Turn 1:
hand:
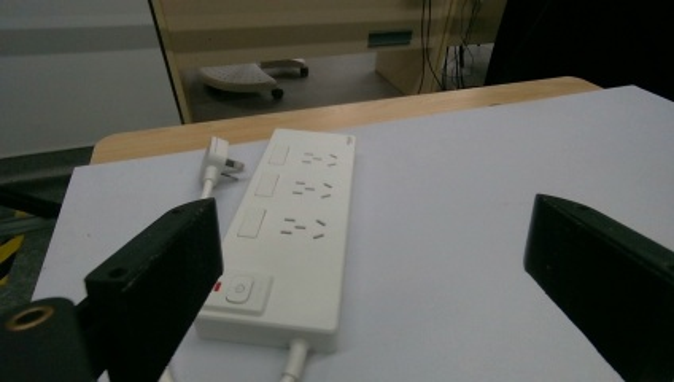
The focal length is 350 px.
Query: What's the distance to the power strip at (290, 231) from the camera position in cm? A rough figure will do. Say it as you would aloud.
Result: twenty-five centimetres
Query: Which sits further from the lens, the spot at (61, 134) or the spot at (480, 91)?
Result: the spot at (61, 134)
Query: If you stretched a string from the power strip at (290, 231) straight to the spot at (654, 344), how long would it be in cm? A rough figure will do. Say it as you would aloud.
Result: twenty-one centimetres
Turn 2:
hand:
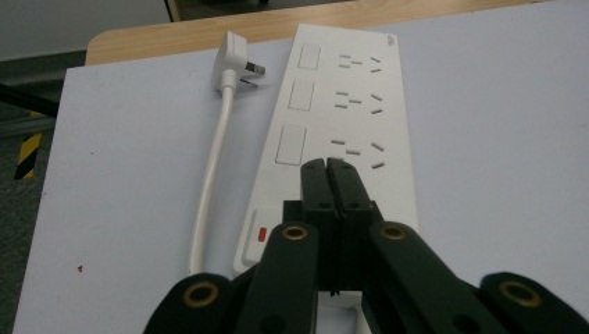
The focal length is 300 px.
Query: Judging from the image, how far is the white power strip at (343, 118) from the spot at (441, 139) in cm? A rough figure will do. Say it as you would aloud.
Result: eight centimetres
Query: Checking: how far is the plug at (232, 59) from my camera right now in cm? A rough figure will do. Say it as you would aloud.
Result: twenty-one centimetres
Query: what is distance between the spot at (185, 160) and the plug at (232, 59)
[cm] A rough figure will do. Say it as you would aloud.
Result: eight centimetres
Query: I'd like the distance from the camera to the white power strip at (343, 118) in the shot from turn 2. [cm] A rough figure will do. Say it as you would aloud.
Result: nineteen centimetres
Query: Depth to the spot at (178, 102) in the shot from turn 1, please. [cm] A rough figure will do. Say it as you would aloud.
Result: one hundred thirty-six centimetres
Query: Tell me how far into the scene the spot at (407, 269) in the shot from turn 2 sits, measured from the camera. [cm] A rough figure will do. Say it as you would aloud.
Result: six centimetres
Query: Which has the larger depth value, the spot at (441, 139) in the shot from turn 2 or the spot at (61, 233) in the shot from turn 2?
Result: the spot at (441, 139) in the shot from turn 2
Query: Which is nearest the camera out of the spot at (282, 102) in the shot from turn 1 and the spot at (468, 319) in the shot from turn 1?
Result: the spot at (468, 319) in the shot from turn 1
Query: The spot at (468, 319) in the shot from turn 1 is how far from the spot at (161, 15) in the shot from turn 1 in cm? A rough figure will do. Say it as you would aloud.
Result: one hundred thirty-seven centimetres
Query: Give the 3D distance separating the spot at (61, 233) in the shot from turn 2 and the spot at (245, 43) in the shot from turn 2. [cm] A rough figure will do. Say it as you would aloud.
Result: seventeen centimetres
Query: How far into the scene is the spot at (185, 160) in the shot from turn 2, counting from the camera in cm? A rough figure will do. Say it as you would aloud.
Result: twenty centimetres
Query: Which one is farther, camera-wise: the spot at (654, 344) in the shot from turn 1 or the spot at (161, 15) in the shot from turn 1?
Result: the spot at (161, 15) in the shot from turn 1
